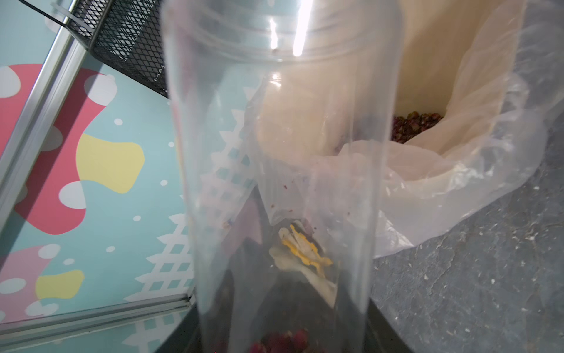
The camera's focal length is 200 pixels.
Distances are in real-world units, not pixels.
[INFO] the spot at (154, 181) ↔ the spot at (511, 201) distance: 25.0 inches
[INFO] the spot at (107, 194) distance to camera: 15.5 inches
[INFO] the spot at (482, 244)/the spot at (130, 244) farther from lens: the spot at (130, 244)
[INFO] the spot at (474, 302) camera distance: 10.7 inches
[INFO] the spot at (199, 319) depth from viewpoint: 2.5 inches
